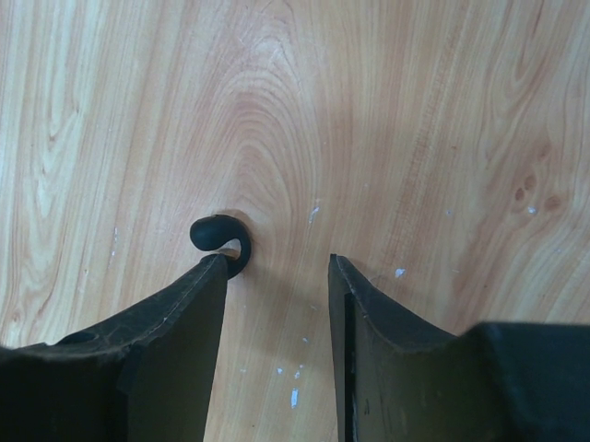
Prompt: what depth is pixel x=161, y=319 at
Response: Depth: 85 millimeters.

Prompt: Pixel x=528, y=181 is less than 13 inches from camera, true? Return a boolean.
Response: True

